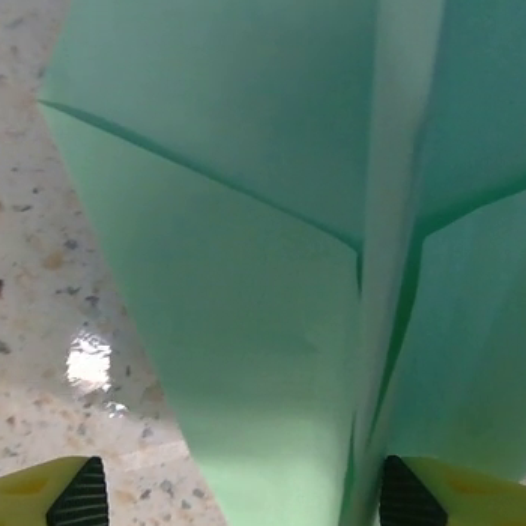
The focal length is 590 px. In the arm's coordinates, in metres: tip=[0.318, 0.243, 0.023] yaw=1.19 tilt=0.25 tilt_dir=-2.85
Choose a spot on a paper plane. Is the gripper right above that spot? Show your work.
Paper plane: at (325, 200)
Going straight down, the gripper lands at: (254, 443)
Offset right in the picture: about 0.010 m
Offset up in the picture: about 0.044 m
Picture right, in the arm's axes = (cos(yaw), sin(yaw)) = (cos(1.19), sin(1.19)) = (0.372, 0.928)
Picture up, in the arm's axes = (-sin(yaw), cos(yaw)) = (-0.928, 0.372)
Move = offset right * picture right + offset up * picture up = 0.010 * (0.372, 0.928) + 0.044 * (-0.928, 0.372) = (-0.037, 0.026) m
Goal = tip + move = (0.318, 0.243) + (-0.037, 0.026) = (0.281, 0.269) m
Distance to move = sqrt((-0.037)^2 + 0.026^2) = 0.045 m
Lined up (within 0.02 m)? 0.045 >= 0.02, so no
